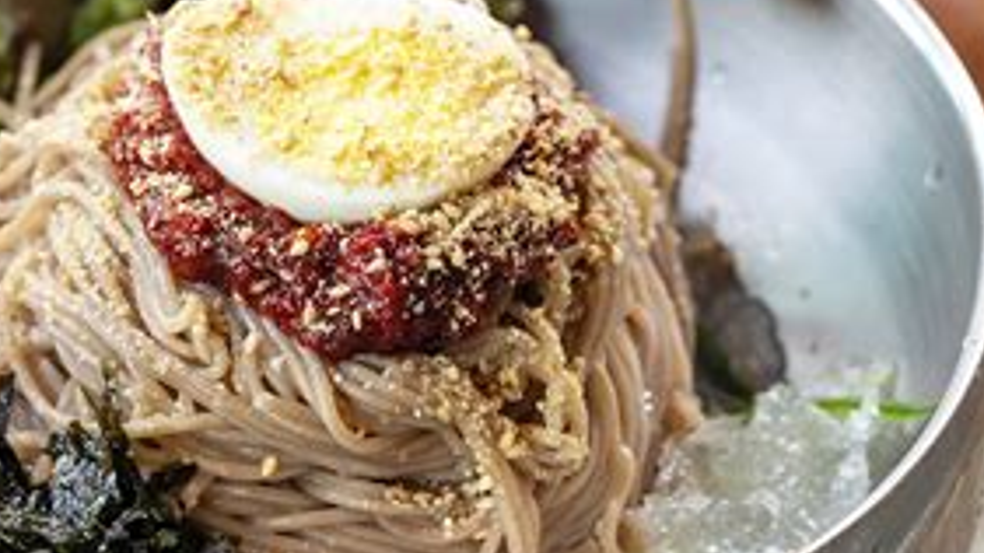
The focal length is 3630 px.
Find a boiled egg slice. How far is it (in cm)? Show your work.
Position in the image: (348, 92)
Edges: (162, 75), (534, 113)
Size in the image = √((534 − 162)² + (113 − 75)²) = 374 px
Physical size ≈ 5.0 cm
Depth = focal length × physical size / size in the image = 3630 × 5.0 / 374 = 48.5 cm
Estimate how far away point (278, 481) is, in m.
0.491
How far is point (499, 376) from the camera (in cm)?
48.3
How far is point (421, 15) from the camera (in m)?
0.497
